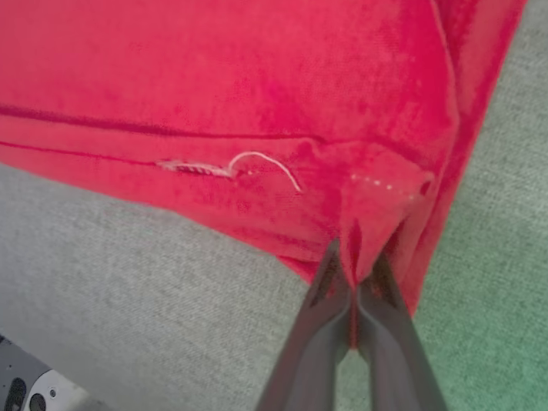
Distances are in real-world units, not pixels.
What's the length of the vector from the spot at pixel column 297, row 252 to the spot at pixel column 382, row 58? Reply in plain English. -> Straight line: 58 mm.
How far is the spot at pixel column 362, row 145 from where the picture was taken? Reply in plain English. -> The camera is 97 mm from the spot at pixel column 362, row 145.
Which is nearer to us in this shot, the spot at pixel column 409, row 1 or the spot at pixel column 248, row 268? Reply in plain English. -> The spot at pixel column 409, row 1 is in front.
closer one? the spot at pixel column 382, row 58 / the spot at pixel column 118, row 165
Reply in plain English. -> The spot at pixel column 382, row 58.
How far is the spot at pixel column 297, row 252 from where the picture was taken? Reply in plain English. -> Approximately 108 mm.
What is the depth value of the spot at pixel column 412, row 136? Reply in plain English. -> Somewhere near 92 mm.
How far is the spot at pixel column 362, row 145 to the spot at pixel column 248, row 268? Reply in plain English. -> Looks like 49 mm.
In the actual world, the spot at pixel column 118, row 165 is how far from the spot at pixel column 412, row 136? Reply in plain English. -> It comes to 91 mm.
